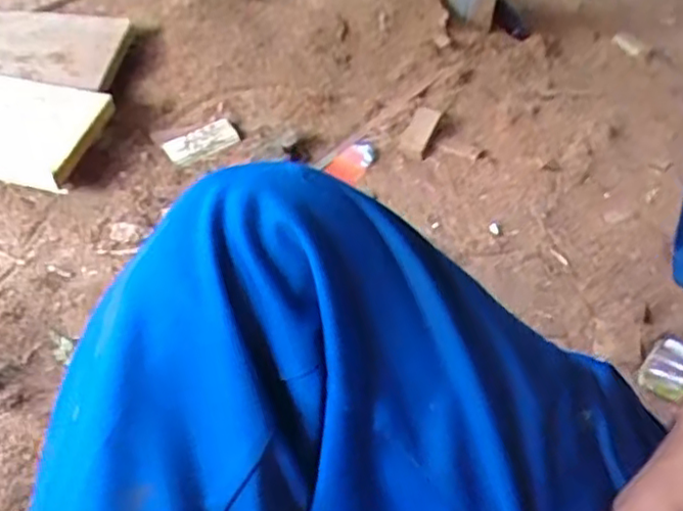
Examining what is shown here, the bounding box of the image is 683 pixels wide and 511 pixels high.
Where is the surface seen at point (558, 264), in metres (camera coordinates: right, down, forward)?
(0.346, 0.014, 1.078)

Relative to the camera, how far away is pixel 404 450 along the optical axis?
12.69 inches

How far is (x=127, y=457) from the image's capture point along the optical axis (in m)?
0.284

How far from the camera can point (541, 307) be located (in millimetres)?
986

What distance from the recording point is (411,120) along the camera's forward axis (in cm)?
133.5

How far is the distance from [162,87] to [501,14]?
3.310 feet

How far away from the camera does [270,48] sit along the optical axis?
1.361 m

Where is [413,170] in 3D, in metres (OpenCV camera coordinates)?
(0.132, -0.157, 1.245)

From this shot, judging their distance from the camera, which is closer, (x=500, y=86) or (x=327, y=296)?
(x=327, y=296)

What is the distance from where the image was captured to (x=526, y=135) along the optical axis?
1.395m

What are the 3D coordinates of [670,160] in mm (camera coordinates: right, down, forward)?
(703, -202, 1450)

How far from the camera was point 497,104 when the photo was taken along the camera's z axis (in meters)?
1.437

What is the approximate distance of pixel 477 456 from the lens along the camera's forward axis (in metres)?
0.333

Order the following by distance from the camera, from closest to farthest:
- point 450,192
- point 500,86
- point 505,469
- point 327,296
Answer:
point 327,296 < point 505,469 < point 450,192 < point 500,86

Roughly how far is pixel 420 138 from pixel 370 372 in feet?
3.413

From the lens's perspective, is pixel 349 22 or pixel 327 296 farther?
pixel 349 22

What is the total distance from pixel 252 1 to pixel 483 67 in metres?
0.548

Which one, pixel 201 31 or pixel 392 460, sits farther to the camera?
pixel 201 31

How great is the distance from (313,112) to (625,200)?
0.616 metres

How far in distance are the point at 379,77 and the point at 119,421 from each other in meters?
1.225

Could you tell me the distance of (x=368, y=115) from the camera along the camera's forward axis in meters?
1.340

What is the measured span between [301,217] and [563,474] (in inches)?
7.66

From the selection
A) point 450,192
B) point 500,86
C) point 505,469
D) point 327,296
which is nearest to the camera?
point 327,296
